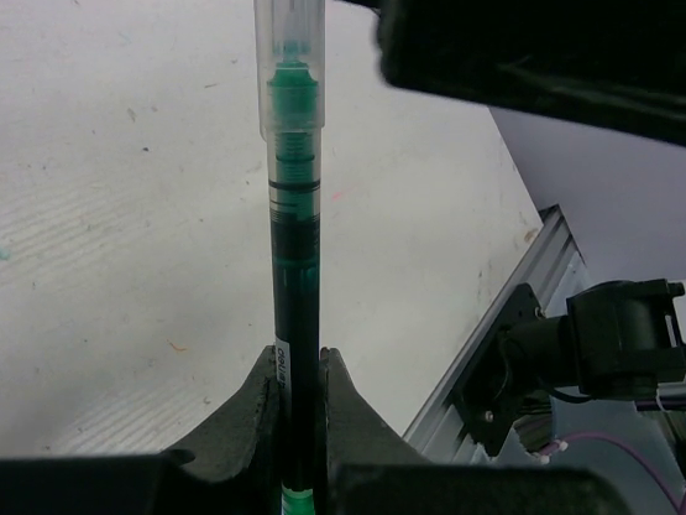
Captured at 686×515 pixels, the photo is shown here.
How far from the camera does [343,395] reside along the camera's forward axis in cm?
10.2

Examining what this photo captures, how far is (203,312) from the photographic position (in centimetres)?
26.3

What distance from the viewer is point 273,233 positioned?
0.093m

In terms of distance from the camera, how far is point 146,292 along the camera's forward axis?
24.4cm

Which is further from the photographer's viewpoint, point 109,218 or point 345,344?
point 345,344

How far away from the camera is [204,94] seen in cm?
30.6

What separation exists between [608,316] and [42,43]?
40.5 cm

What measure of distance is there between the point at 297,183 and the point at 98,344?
17.8 centimetres

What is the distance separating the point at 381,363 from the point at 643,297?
203 mm

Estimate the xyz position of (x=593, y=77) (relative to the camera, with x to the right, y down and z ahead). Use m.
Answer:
(0.027, -0.020, 0.053)

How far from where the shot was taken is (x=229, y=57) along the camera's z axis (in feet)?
1.079

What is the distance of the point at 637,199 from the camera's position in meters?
0.613

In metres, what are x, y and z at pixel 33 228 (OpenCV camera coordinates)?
(-0.140, -0.013, 0.216)

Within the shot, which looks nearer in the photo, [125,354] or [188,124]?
[125,354]

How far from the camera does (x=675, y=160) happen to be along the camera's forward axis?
0.573 m

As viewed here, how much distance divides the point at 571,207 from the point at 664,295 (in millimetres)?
331

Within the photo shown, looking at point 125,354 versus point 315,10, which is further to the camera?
point 125,354

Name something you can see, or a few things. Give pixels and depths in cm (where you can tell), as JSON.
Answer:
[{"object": "clear pen cap", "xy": [289, 48]}, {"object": "green-ink pen", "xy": [294, 259], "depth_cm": 9.4}]
